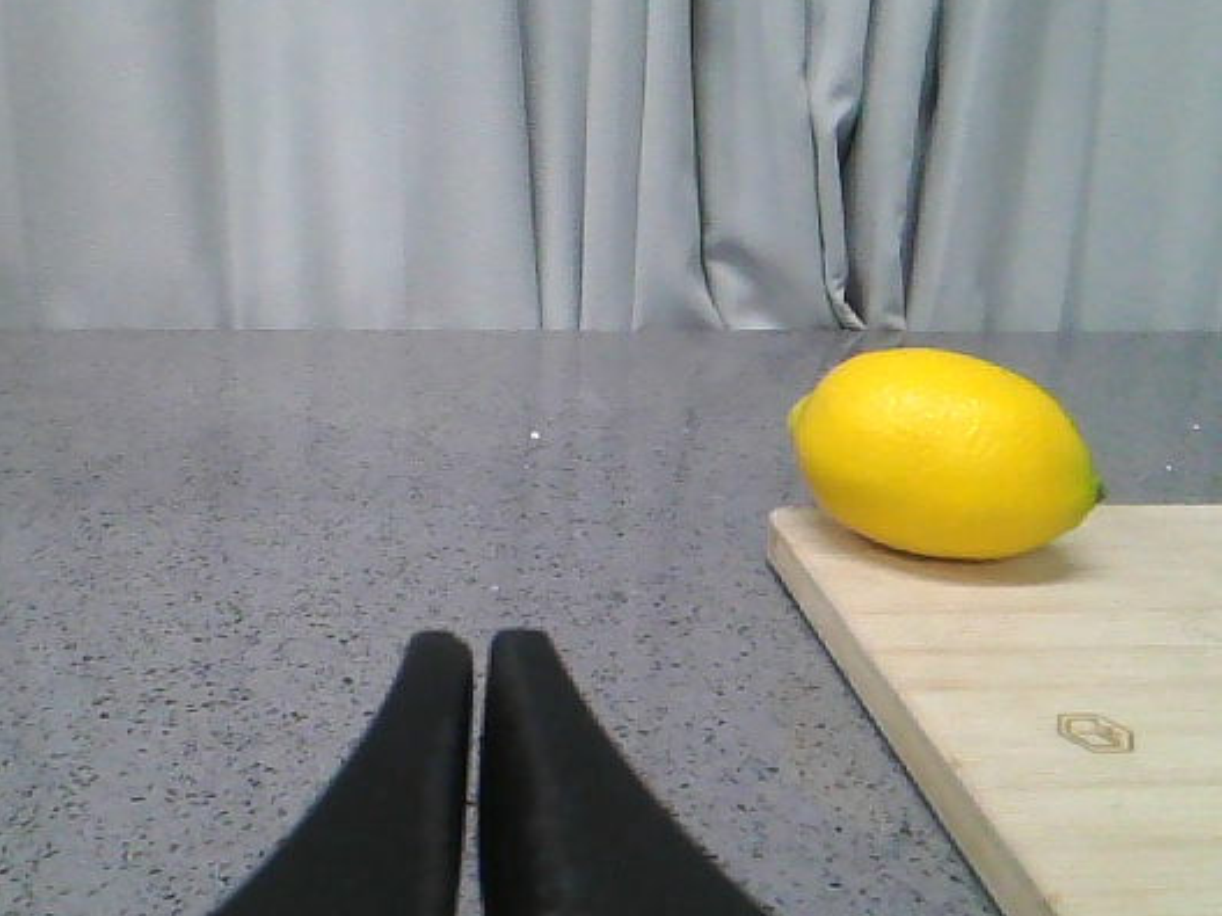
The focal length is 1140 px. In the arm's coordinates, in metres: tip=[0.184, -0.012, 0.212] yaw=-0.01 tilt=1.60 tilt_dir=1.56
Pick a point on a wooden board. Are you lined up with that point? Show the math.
Wooden board: at (1044, 687)
Spot straight below the gripper: below the picture
Offset right in the picture ≈ 0.145 m
Offset up in the picture ≈ 0.151 m
Picture right, in the arm's axes = (cos(yaw), sin(yaw)) = (cos(-0.01), sin(-0.01)) = (1.000, -0.010)
Picture up, in the arm's axes = (-sin(yaw), cos(yaw)) = (0.010, 1.000)
Move = offset right × picture right + offset up × picture up = 0.145 × (1.000, -0.010) + 0.151 × (0.010, 1.000) = (0.147, 0.150) m
Target = tip + move = (0.184, -0.012) + (0.147, 0.150) = (0.331, 0.138) m
Length of the move = √(0.147² + 0.150²) = 0.210 m
Lined up (within 0.02 m)? 0.210 ≥ 0.02, so no
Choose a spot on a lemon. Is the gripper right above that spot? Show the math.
Lemon: at (935, 451)
Spot straight below the gripper: below the picture
Offset right in the picture ≈ 0.136 m
Offset up in the picture ≈ 0.211 m
Picture right, in the arm's axes = (cos(yaw), sin(yaw)) = (cos(-0.01), sin(-0.01)) = (1.000, -0.010)
Picture up, in the arm's axes = (-sin(yaw), cos(yaw)) = (0.010, 1.000)
Move = offset right × picture right + offset up × picture up = 0.136 × (1.000, -0.010) + 0.211 × (0.010, 1.000) = (0.138, 0.210) m
Target = tip + move = (0.184, -0.012) + (0.138, 0.210) = (0.322, 0.198) m
Length of the move = √(0.138² + 0.210²) = 0.251 m
Lined up (within 0.02 m)? 0.251 ≥ 0.02, so no
